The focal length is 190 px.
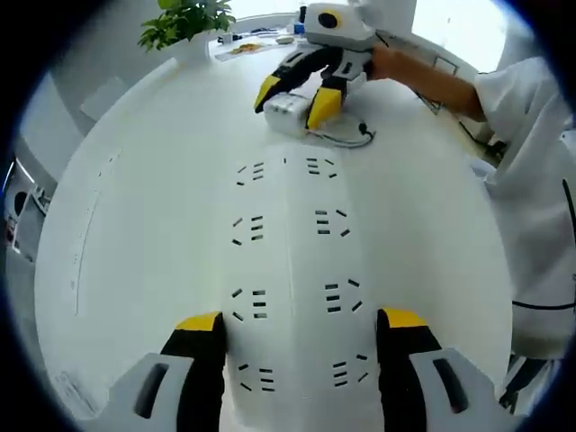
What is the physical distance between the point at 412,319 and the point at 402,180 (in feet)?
0.445

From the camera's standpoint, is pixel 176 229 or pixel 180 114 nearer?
pixel 176 229

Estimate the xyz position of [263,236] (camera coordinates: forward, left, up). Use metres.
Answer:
(0.107, 0.019, -0.007)

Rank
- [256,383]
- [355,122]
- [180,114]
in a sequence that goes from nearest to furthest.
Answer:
[256,383], [355,122], [180,114]

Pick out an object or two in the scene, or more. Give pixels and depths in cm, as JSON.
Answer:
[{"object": "charger", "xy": [286, 110], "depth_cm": 15.4}, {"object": "long white power strip", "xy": [289, 269], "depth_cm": 9.6}, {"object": "glossy white counter", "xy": [136, 198], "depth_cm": 16.4}]

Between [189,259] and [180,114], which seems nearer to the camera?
[189,259]

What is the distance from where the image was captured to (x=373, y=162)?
173 mm

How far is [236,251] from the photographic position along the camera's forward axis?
10.8 cm

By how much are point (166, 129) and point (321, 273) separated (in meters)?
0.302

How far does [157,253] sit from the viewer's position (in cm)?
13.6

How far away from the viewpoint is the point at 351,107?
0.718 feet

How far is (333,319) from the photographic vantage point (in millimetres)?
87

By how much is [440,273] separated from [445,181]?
112 millimetres

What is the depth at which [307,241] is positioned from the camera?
104 millimetres

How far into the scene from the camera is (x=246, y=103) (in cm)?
22.9

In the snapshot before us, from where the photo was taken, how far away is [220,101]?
0.239 metres

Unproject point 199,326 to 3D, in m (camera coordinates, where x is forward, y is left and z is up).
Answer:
(0.076, 0.048, -0.050)

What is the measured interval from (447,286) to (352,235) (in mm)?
107
